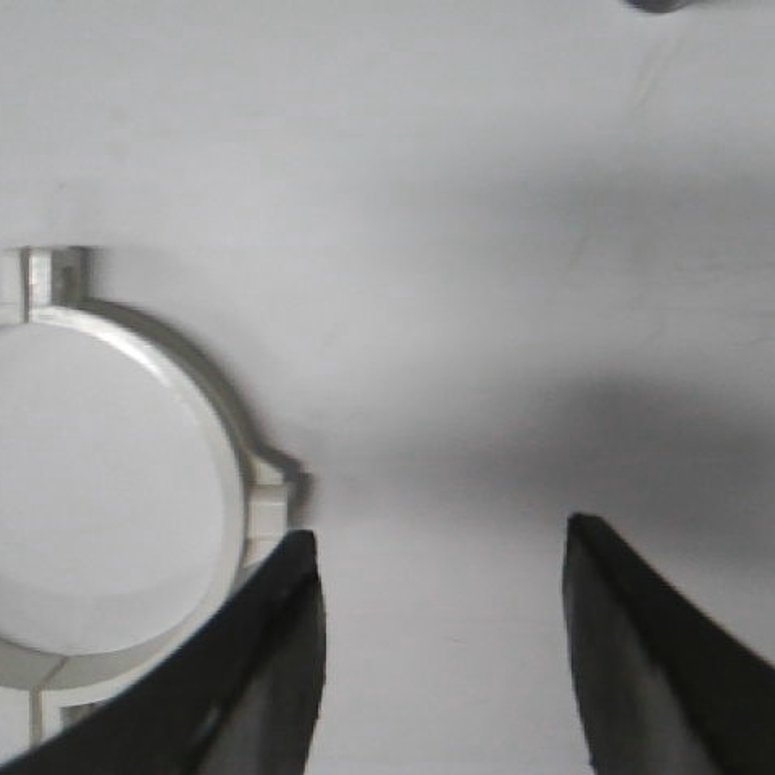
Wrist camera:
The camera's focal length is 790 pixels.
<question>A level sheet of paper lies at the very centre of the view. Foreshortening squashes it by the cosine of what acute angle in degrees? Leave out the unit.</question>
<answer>11</answer>
